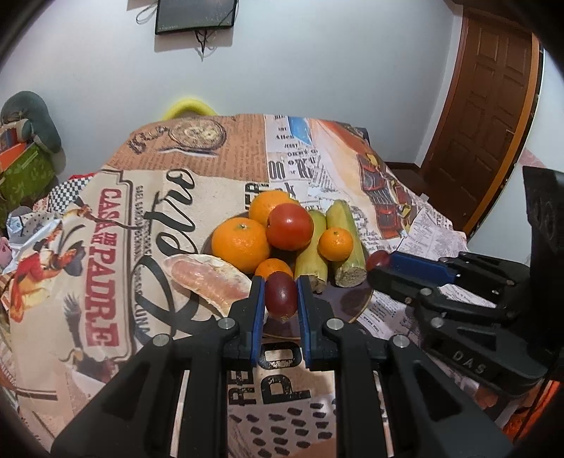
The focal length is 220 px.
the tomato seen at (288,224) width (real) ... 44mm
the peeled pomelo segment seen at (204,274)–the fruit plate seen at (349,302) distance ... 140mm
